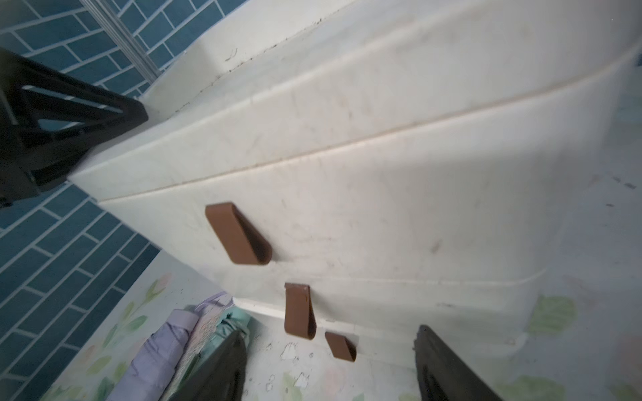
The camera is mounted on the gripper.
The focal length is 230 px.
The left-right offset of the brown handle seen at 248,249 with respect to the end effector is 0.04 m left.
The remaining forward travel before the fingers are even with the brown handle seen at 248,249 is 0.03 m.
